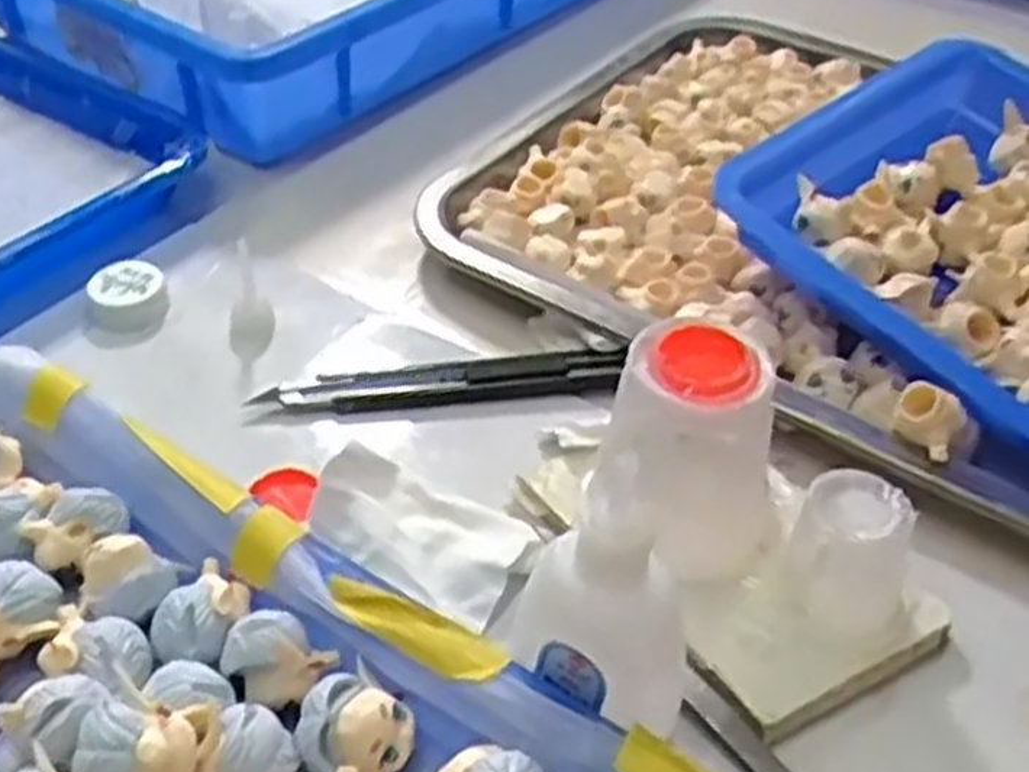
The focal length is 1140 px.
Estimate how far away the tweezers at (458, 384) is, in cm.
40.5
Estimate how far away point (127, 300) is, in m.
0.430
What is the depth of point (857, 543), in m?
0.297
